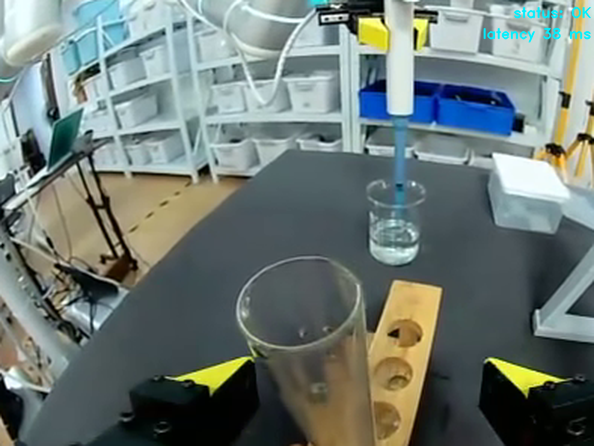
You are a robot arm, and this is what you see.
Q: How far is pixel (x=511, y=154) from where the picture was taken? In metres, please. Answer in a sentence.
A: Relative to the camera, pixel (x=511, y=154) sits at a depth of 1.71 m.
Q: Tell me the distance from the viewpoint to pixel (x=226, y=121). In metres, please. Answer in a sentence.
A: The z-distance from the camera to pixel (x=226, y=121) is 2.22 m.
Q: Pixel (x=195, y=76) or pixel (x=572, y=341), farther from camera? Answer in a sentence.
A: Between pixel (x=195, y=76) and pixel (x=572, y=341), the object deeper in the scene is pixel (x=195, y=76).
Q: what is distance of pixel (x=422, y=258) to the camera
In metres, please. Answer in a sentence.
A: Pixel (x=422, y=258) is at a depth of 0.35 m.
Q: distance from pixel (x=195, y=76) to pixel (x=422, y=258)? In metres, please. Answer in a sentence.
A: The segment joining pixel (x=195, y=76) and pixel (x=422, y=258) has a length of 2.28 m.
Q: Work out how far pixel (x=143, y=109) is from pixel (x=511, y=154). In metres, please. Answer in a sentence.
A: Between pixel (x=143, y=109) and pixel (x=511, y=154), the distance is 3.25 m.
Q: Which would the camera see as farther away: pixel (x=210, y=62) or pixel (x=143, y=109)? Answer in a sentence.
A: Between pixel (x=143, y=109) and pixel (x=210, y=62), the one that lies farther from the camera is pixel (x=143, y=109).
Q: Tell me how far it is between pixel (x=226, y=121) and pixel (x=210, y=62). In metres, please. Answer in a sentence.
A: Going straight from pixel (x=226, y=121) to pixel (x=210, y=62) covers 0.46 m.
